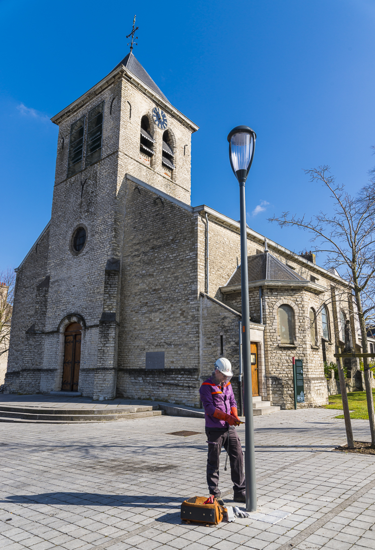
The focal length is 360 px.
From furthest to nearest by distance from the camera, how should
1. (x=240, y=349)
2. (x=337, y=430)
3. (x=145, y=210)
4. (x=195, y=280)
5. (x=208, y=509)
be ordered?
(x=145, y=210), (x=195, y=280), (x=240, y=349), (x=337, y=430), (x=208, y=509)

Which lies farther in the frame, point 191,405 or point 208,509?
point 191,405

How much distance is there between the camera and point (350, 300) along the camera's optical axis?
31.8 ft

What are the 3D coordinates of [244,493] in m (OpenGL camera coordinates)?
(0.65, -2.50, -4.15)

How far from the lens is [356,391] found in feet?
77.2

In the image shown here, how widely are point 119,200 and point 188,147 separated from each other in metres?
8.38

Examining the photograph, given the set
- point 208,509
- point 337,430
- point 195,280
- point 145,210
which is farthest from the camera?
point 145,210

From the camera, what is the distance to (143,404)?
13.3 m

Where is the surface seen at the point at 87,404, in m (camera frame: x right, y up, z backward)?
(-3.68, -4.79, -13.35)

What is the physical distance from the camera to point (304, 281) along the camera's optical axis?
14.6m

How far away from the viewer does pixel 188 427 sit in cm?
1010

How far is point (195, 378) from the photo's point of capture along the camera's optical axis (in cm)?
1358

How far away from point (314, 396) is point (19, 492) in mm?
12284

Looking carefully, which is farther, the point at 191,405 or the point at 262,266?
the point at 262,266

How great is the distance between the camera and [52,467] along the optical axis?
591 centimetres

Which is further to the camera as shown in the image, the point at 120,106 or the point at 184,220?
the point at 120,106

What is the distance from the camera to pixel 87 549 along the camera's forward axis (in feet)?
10.2

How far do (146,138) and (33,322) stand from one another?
1185 cm

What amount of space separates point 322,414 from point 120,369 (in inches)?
338

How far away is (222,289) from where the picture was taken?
15641 millimetres

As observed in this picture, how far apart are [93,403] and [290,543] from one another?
11685mm

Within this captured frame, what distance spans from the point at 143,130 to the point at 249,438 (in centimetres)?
1978

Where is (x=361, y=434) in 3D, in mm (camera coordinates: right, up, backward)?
(4039, -3708, -8414)
